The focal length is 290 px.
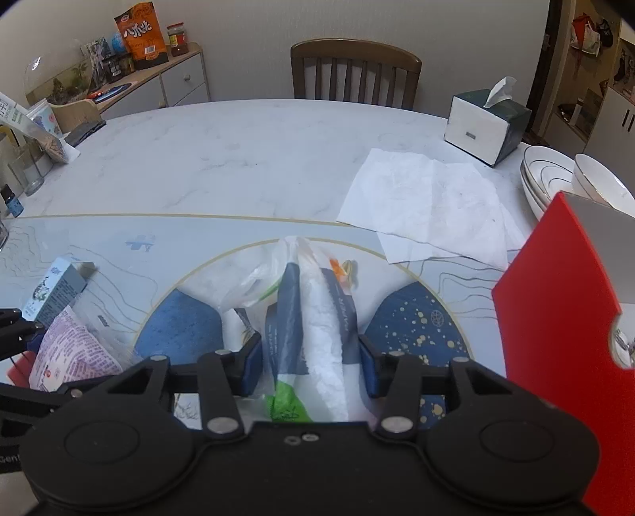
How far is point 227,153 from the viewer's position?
342 mm

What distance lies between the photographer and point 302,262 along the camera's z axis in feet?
0.386

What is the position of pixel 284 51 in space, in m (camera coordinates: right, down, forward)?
(-0.096, -0.801, 0.857)

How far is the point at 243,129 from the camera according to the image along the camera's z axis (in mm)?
382

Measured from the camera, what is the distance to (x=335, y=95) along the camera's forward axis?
0.971 metres

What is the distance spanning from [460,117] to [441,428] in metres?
0.402

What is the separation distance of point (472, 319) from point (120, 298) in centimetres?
28.7

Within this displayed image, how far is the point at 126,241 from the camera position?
0.838ft

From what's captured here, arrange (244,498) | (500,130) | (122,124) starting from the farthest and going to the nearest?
1. (122,124)
2. (500,130)
3. (244,498)

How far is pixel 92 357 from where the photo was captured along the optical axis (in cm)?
13.3

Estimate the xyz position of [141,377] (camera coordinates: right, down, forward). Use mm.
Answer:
(-52, 33, 76)

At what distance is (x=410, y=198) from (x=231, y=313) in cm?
20.0

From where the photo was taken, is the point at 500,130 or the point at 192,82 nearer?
the point at 500,130

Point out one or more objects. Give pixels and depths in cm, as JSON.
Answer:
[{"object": "tissue pack", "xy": [317, 318], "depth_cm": 10.4}]

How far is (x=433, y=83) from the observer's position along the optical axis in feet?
2.847

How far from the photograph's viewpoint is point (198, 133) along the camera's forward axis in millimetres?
384

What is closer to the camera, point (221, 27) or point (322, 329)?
point (322, 329)

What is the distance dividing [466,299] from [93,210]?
0.415 meters
